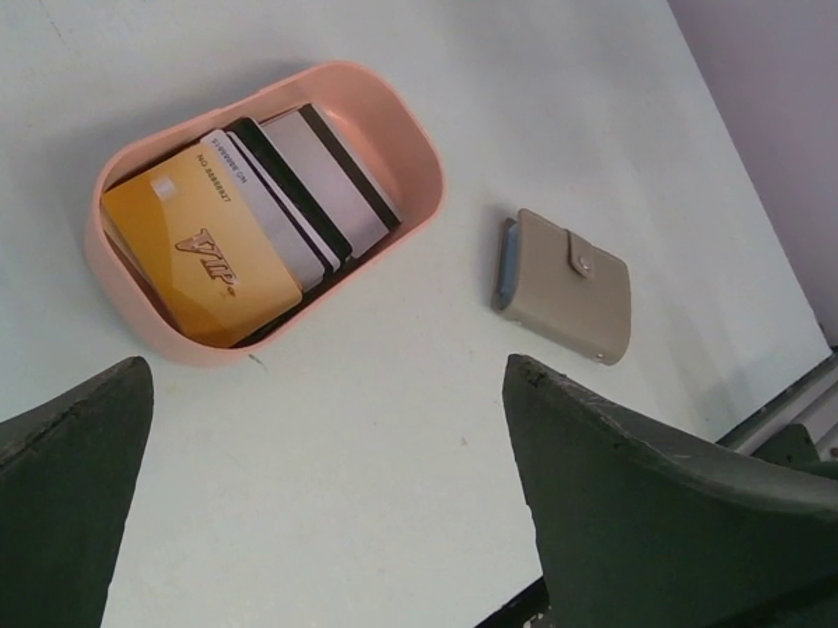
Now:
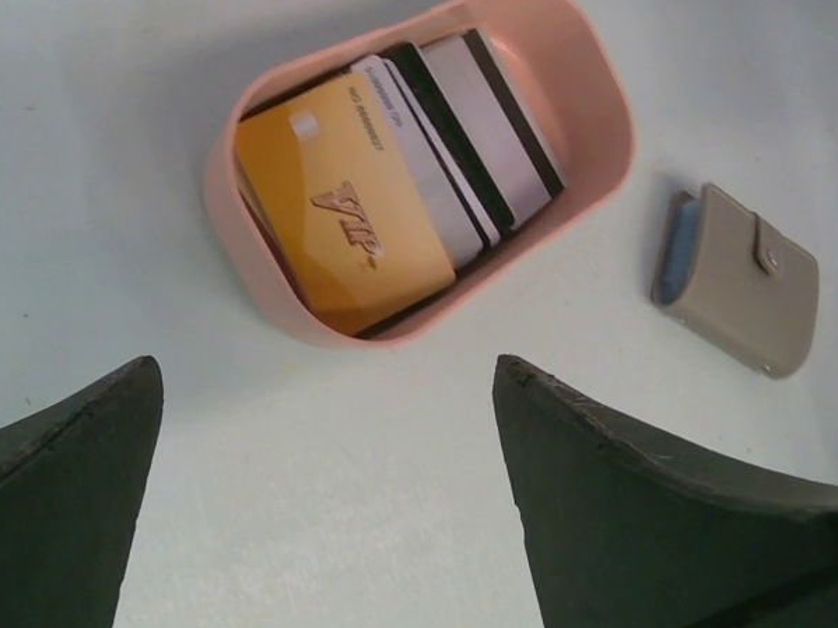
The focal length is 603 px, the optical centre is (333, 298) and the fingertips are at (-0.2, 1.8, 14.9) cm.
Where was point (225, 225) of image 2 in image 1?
[103, 273]
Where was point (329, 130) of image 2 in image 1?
[184, 190]
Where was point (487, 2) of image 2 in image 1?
[313, 82]
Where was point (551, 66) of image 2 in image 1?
[378, 129]
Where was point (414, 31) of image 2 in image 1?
[250, 108]
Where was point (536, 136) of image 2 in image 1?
[371, 184]
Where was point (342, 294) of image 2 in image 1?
[208, 319]
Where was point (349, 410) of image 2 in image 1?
[228, 419]
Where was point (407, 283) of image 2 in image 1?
[263, 305]
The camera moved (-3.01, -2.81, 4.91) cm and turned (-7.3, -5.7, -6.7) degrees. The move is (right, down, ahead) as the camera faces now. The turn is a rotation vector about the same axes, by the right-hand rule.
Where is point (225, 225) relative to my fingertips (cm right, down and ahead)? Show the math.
Match in image 1: (103, 273)
Lens distortion: small
Corrected for the turn = (103, 273) rotated by (7.3, 5.7, 6.7) degrees = (175, 174)
Shift in y = 174 − 225 = -51 px
Pixels from centre = 174 − 298 = -124 px
Depth = (focal length × move down − pixels from centre × move ahead) ÷ shift = (603 × (-2.81) − (-124) × 4.91) ÷ (-51) = (-1694.43 − (-608.84)) ÷ (-51) = -1085.59 ÷ (-51) = 21.3 cm
Right of the camera = (x − centre x) × depth ÷ focal length = (225 − 333) × 21.3 ÷ 603 = -3.8 cm
Down from the camera = (y − centre y) × depth ÷ focal length = (225 − 298) × 21.3 ÷ 603 = -2.6 cm
Offset = (right, down, depth) − fingertips = (-3.8, -2.6, 21.3) − (-0.2, 1.8, 14.9) = (-3.6, -4.4, 6.4) cm
Between the fingers? no
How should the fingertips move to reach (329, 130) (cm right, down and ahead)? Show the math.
Match in image 1: (184, 190)
Lens distortion: small
Corrected for the turn = (184, 190) rotated by (7.3, 5.7, 6.7) degrees = (261, 98)
Shift in x = 261 − 329 = -68 px
Pixels from centre = 261 − 333 = -72 px
Depth = (focal length × move right − pixels from centre × move ahead) ÷ shift = (603 × (-3.01) − (-72) × 4.91) ÷ (-68) = (-1815.03 − (-353.52)) ÷ (-68) = -1461.51 ÷ (-68) = 21.5 cm
Right of the camera = (x − centre x) × depth ÷ focal length = (329 − 333) × 21.5 ÷ 603 = -0.1 cm
Down from the camera = (y − centre y) × depth ÷ focal length = (130 − 298) × 21.5 ÷ 603 = -6.0 cm
Offset = (right, down, depth) − fingertips = (-0.1, -6.0, 21.5) − (-0.2, 1.8, 14.9) = (0.1, -7.8, 6.6) cm
Between the fingers? no
